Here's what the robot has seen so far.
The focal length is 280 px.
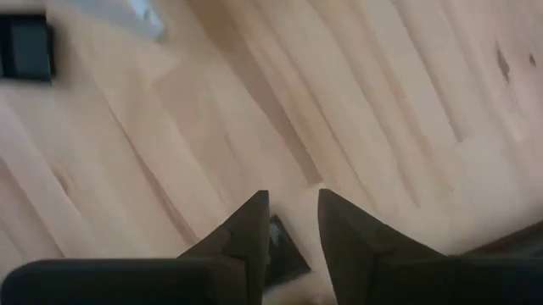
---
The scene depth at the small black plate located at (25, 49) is 24.1 cm.
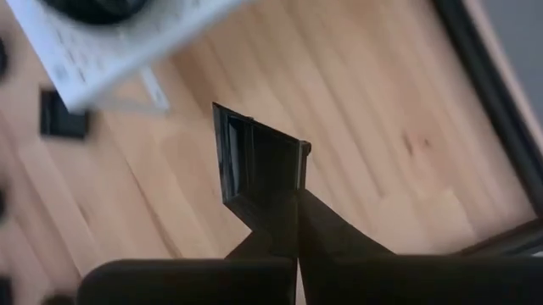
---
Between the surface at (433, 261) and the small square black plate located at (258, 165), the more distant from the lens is the small square black plate located at (258, 165).
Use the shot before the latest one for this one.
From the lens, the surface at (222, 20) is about 23.0 cm away.
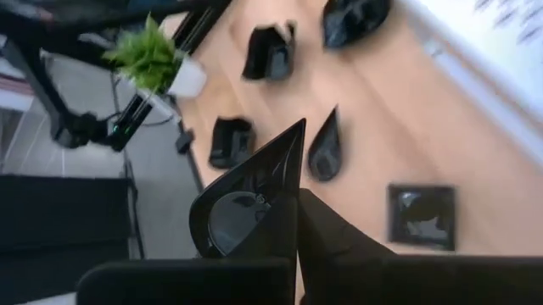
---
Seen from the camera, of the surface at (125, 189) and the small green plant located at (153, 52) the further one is the surface at (125, 189).
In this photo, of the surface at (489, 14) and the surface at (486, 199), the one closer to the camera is the surface at (489, 14).
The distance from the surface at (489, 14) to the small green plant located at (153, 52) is 44.5 cm.
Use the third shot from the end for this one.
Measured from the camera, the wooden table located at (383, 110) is 22.6 cm away.
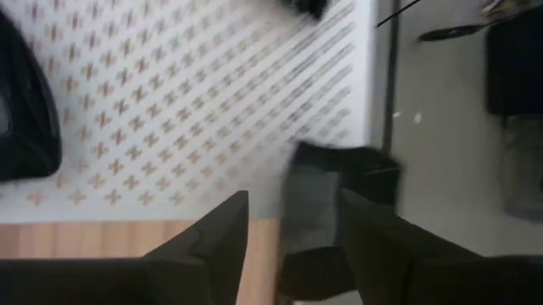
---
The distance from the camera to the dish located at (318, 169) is 18.6 cm.
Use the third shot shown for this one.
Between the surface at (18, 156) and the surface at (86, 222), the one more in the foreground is the surface at (86, 222).
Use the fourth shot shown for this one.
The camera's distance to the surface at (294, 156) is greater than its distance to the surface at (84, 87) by 4.8 cm.
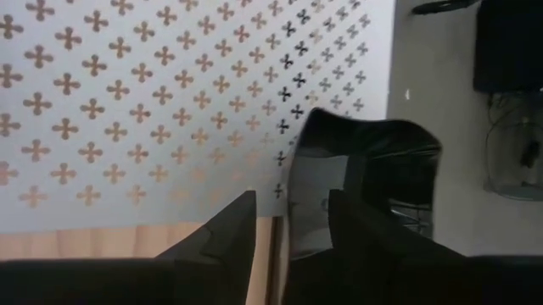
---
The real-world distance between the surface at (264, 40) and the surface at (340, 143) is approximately 6.3 cm.
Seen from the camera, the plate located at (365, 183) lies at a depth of 13.9 cm.
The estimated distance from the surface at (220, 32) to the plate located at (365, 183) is 10.0 cm.
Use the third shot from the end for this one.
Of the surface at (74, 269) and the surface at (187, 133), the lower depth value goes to the surface at (187, 133).
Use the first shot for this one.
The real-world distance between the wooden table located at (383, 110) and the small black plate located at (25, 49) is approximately 31.4 cm.
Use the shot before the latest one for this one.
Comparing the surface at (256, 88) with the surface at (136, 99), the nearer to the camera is the surface at (136, 99).
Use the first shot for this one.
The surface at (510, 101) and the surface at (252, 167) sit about 21.4 cm from each other.
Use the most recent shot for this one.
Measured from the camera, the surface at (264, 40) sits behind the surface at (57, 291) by 9.4 cm.
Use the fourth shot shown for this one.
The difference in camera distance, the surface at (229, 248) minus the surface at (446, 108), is -162.0 cm.
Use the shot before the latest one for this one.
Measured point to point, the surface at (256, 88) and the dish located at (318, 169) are 6.8 cm apart.
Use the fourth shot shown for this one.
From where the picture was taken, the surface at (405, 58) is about 155.8 cm away.
